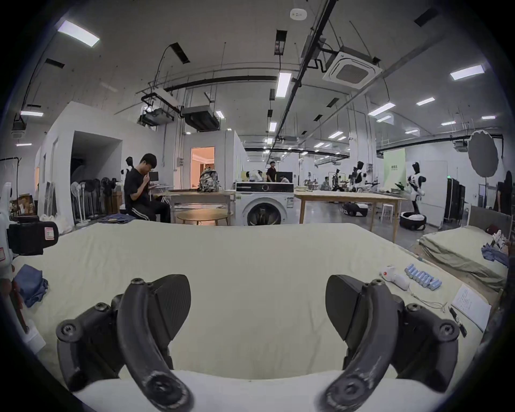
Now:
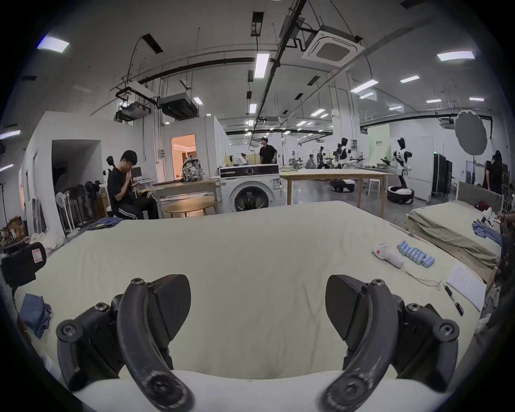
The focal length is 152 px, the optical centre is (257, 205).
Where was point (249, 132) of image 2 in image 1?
[268, 150]
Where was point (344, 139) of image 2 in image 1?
[359, 163]
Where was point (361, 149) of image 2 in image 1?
[377, 174]
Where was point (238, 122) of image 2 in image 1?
[257, 139]
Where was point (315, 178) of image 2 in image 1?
[328, 200]
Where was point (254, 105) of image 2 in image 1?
[274, 124]
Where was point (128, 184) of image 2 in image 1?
[145, 186]
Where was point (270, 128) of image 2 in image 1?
[288, 147]
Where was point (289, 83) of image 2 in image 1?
[308, 104]
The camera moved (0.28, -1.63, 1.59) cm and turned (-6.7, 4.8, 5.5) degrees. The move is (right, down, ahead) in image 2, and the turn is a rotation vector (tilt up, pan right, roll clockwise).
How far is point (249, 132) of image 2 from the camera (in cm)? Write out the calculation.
Same point in image 1: (268, 150)
Lens distortion: too large to triangulate
Depth by eye ≈ 771.6 cm
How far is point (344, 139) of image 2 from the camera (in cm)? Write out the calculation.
Same point in image 1: (359, 163)
Lens distortion: too large to triangulate
Depth by eye ≈ 360.9 cm
